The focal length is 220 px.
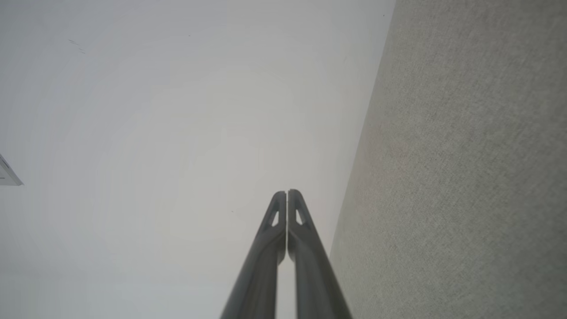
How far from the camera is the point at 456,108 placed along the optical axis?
0.559 ft

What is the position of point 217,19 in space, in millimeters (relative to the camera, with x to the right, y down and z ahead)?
(-136, -288, 435)

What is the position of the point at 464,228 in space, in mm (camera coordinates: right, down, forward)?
(137, 53, 160)

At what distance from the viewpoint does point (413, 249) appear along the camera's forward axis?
22.3 cm

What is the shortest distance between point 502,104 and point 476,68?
0.118ft

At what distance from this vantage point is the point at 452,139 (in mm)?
174

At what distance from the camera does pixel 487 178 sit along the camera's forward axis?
142 mm

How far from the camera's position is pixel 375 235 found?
0.318 meters

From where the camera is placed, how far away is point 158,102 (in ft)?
1.597

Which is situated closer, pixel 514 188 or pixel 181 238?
pixel 514 188

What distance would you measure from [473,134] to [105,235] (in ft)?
2.736

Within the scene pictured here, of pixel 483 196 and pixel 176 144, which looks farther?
pixel 176 144

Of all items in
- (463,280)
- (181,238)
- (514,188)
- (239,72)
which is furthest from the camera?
(181,238)

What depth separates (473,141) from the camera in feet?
0.505

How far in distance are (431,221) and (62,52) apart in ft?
2.308

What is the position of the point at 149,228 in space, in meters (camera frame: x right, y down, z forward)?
(-0.389, 0.200, 0.616)

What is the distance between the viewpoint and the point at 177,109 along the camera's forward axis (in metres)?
0.496

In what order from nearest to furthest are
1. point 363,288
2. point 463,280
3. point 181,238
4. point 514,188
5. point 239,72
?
point 514,188 < point 463,280 < point 363,288 < point 239,72 < point 181,238

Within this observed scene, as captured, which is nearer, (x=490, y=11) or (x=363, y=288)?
(x=490, y=11)

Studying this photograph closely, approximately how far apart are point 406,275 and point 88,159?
0.695 m

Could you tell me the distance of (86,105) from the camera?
473 millimetres

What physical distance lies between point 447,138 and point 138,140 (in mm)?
595

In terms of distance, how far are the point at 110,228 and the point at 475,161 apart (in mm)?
799
